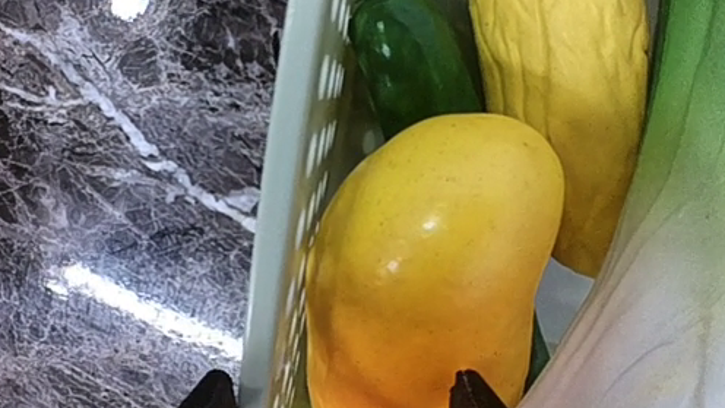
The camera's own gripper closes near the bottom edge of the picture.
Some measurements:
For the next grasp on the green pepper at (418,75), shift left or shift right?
Right.
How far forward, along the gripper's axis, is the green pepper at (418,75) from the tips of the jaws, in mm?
60 millimetres.
